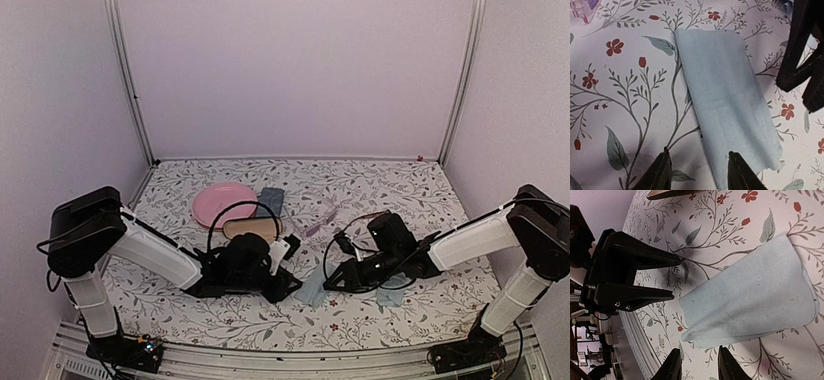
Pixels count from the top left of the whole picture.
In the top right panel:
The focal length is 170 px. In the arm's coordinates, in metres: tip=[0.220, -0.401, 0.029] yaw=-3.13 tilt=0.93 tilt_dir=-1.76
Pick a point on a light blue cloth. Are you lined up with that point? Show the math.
Light blue cloth: pixel (724, 101)
Spot straight below the gripper: (691, 158)
Gap right in the image ~ 0.027 m
Gap up in the image ~ 0.046 m
Image right, in the arm's axes = (cos(yaw), sin(yaw)) = (cos(-3.13), sin(-3.13)) = (-1.000, -0.012)
Image up, in the arm's axes = (-sin(yaw), cos(yaw)) = (0.012, -1.000)
Move = gap right * image right + gap up * image up = 0.027 * (-1.000, -0.012) + 0.046 * (0.012, -1.000) = (-0.026, -0.046) m
Goal = tip + move = (0.220, -0.401) + (-0.026, -0.046) = (0.194, -0.447) m
Distance to move = sqrt((-0.026)**2 + (-0.046)**2) = 0.053 m
Lined up (within 0.02 m)? 0.053 >= 0.02, so no
